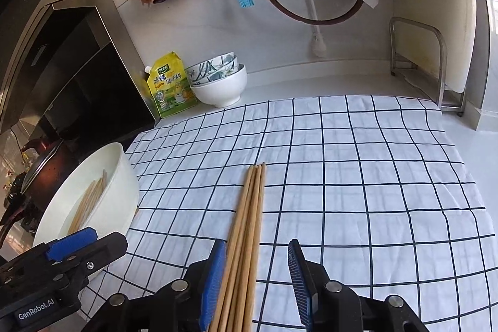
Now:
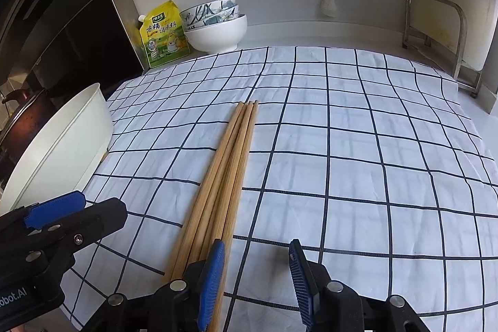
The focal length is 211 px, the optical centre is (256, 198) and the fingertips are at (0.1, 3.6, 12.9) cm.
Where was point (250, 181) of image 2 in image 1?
[265, 237]
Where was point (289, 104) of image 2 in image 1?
[292, 163]
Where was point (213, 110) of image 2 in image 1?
[229, 172]
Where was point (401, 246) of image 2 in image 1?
[380, 278]
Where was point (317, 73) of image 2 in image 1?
[314, 125]
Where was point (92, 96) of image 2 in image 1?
[119, 158]
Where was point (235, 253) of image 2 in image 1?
[258, 291]
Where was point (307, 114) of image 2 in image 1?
[306, 172]
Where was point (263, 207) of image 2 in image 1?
[276, 258]
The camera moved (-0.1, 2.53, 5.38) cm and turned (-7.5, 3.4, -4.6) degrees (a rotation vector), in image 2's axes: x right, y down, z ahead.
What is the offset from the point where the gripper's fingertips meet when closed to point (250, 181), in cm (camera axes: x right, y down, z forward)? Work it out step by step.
Same point in image 1: (265, 237)
Lens distortion: small
Without the rotation = (265, 237) rotated by (7.5, -3.4, 4.6) degrees = (250, 209)
Disparity in y = 209 - 181 = 28 px
Pixels from centre = 209 - 198 = 11 px
Depth = (focal length * move down - pixels from centre * move ahead) / disparity = (211 * 2.53 - 11 * 5.38) / 28 = (533.83 - 59.18) / 28 = 474.65 / 28 = 17.0 cm
Right of the camera = (x - centre x) * depth / focal length = (250 - 256) * 17.0 / 211 = -0.5 cm
Down from the camera = (y - centre y) * depth / focal length = (181 - 198) * 17.0 / 211 = -1.4 cm
From the fingertips = (right, down, depth) - fingertips = (-0.5, -1.4, 17.0) - (0.1, 3.6, 12.9) = (-0.6, -5.0, 4.1) cm
If I closed now, would that point be between the fingertips? no
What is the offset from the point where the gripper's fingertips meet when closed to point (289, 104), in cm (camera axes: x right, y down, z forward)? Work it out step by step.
Same point in image 1: (292, 163)
Lens distortion: too large to triangulate
Estimated depth: about 21.0 cm
Right of the camera: about 3.6 cm
Down from the camera: about -10.1 cm
From the fingertips = (right, down, depth) - fingertips = (3.6, -10.1, 21.0) - (0.1, 3.6, 12.9) = (3.5, -13.7, 8.1) cm
If I closed now, would that point be between the fingertips? no
